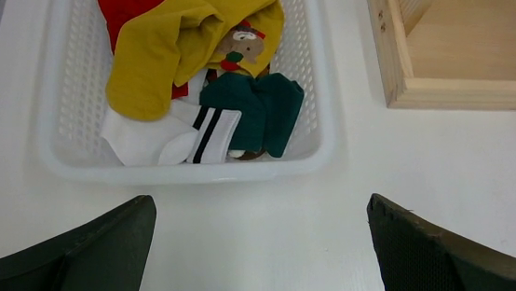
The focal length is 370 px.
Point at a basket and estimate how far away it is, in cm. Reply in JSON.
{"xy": [74, 151], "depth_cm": 34.0}
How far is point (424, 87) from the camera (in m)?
0.429
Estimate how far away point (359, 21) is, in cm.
52.2
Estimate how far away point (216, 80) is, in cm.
41.6
